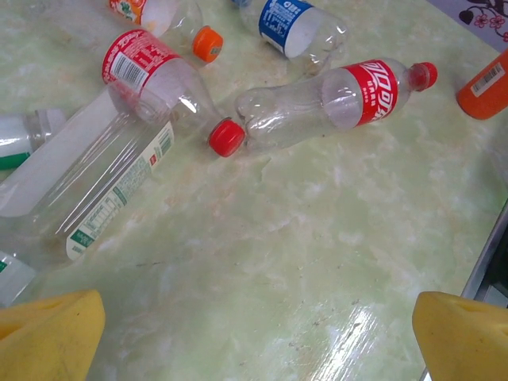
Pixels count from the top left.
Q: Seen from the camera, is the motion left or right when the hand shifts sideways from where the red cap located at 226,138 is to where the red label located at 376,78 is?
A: Right
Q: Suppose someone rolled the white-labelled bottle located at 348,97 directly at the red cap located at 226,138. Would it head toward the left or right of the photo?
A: Left
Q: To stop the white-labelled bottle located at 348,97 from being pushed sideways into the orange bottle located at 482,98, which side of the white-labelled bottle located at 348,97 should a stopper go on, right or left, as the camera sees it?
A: Right
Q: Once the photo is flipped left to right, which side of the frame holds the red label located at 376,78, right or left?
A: Left
